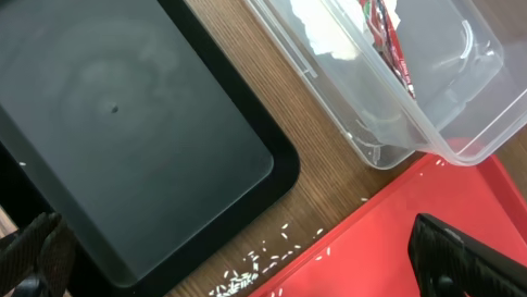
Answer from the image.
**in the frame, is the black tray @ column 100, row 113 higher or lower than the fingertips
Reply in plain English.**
In the frame, the black tray @ column 100, row 113 appears higher than the fingertips.

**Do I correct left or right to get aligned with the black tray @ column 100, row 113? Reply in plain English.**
That's left.

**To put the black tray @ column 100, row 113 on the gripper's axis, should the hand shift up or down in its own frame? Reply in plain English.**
Move the gripper down.

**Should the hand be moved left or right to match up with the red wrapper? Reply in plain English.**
I'd say right.

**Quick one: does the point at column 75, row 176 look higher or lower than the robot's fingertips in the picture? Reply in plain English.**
The point at column 75, row 176 is higher in the picture.

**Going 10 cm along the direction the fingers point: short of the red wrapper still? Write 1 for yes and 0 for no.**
1

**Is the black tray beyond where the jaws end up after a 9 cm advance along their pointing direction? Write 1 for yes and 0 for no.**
1

